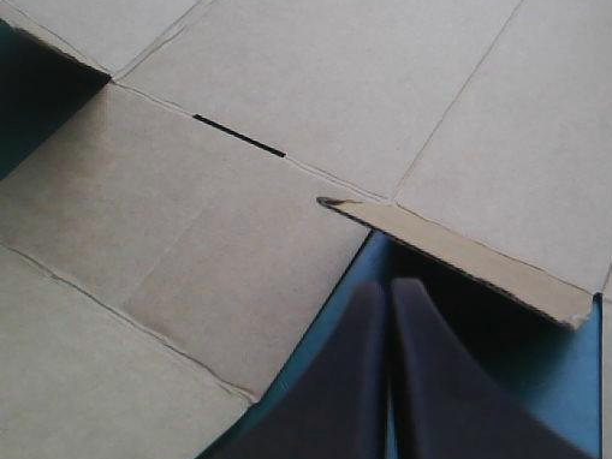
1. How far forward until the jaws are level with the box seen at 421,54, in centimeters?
24.1 cm ahead.
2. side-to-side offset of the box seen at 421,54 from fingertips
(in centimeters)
Something like 2.4 cm to the right.
